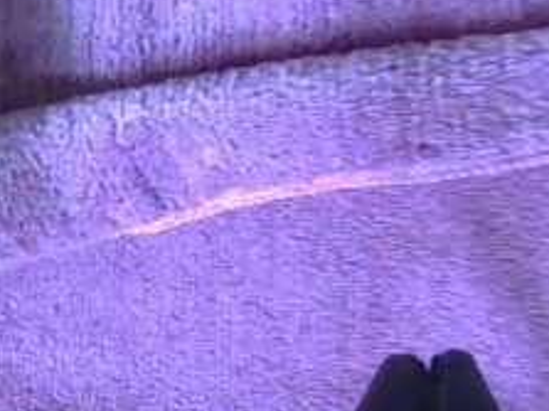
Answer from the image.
<question>Is the surface at column 50, row 340 or is the surface at column 483, row 274 the farther one from the camera?</question>
<answer>surface at column 50, row 340</answer>
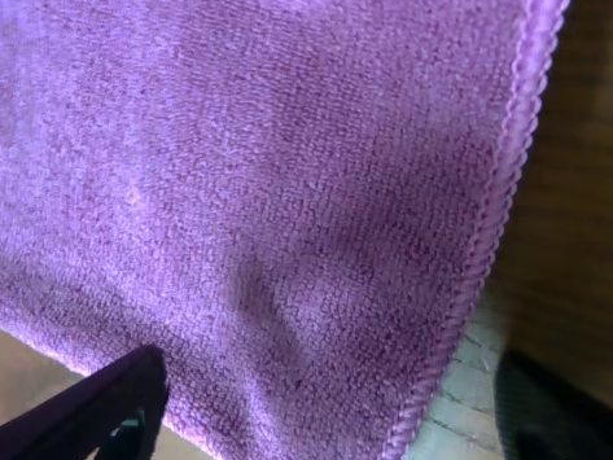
<question>Is the surface at column 442, row 231 or is the surface at column 36, row 419 the farther one from the camera?</question>
<answer>surface at column 442, row 231</answer>
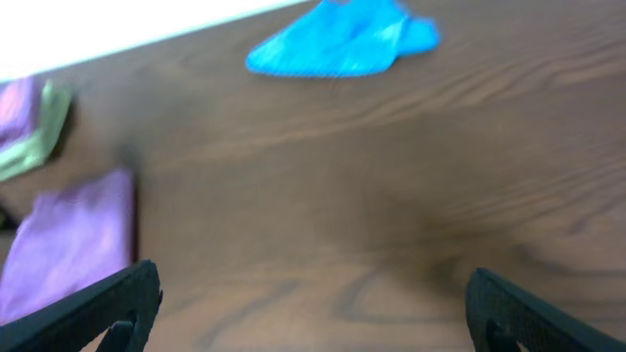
<question>Is the surface at column 270, row 113 or is the surface at column 141, row 235 the farther one from the camera?</question>
<answer>surface at column 270, row 113</answer>
